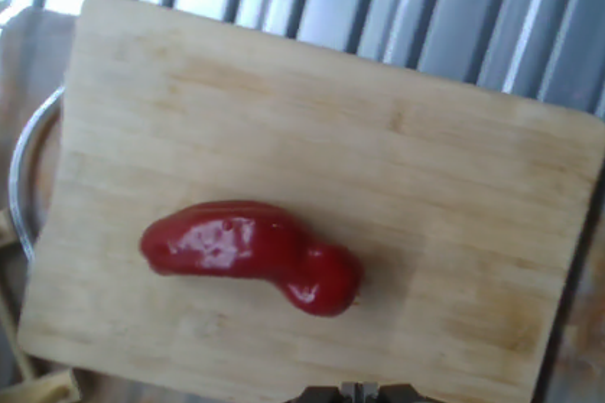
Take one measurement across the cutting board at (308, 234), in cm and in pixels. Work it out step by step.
True size ≈ 32.7 cm
Edge pixels: (59, 172), (559, 297)
Size in pixels = √((559 − 59)² + (297 − 172)²) = 515 px
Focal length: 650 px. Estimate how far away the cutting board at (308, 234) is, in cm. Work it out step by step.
Depth = focal length × true size ÷ size in pixels = 650 × 32.7 ÷ 515 = 41.3 cm
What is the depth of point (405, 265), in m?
0.417
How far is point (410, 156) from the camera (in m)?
0.408
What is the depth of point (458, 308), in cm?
42.1
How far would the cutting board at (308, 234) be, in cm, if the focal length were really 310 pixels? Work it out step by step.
Depth = focal length × true size ÷ size in pixels = 310 × 32.7 ÷ 515 = 19.7 cm
